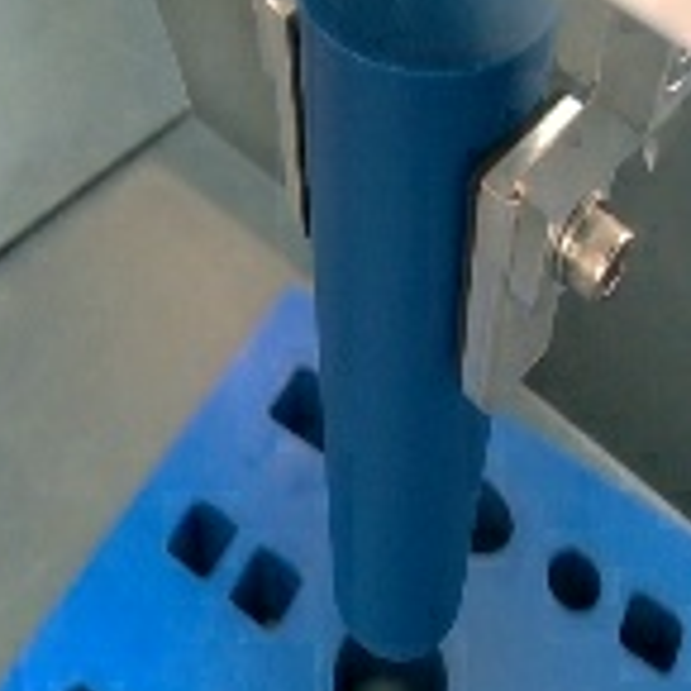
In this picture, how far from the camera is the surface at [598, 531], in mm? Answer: Roughly 305 millimetres from the viewpoint.
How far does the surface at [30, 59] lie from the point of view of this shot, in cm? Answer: 47.0 centimetres.
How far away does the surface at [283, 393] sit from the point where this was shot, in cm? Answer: The camera is 34.6 centimetres from the surface at [283, 393].
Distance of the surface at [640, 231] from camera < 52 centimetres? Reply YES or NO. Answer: YES
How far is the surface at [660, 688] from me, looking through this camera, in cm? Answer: About 27.0 centimetres from the camera.
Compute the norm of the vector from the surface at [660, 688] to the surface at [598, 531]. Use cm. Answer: Straight line: 5.4 centimetres.
